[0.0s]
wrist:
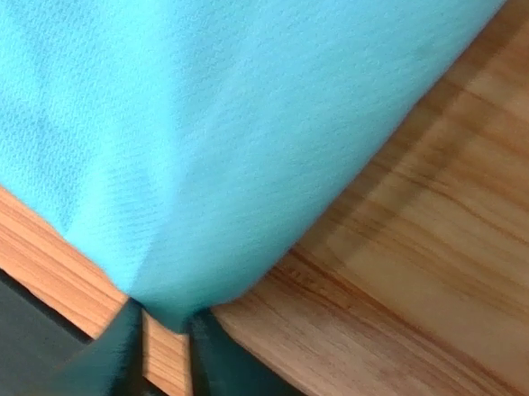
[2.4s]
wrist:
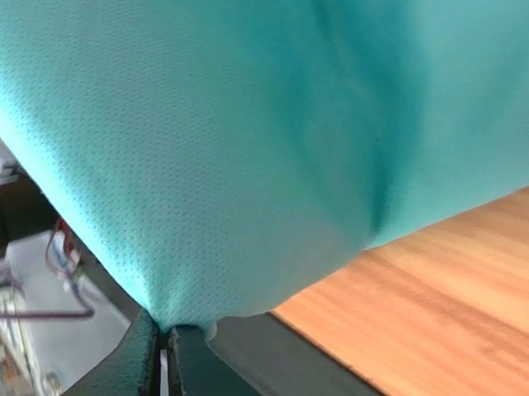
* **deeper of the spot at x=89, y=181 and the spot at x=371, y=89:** spot at x=371, y=89
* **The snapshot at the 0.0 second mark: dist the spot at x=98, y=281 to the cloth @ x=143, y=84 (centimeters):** 6.4
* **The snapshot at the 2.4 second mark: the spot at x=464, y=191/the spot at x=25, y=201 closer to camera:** spot at x=464, y=191
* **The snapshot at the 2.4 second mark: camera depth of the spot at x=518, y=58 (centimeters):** 18.5
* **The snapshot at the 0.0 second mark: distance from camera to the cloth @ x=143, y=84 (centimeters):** 12.4
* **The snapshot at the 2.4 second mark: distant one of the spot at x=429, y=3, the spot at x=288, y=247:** spot at x=429, y=3
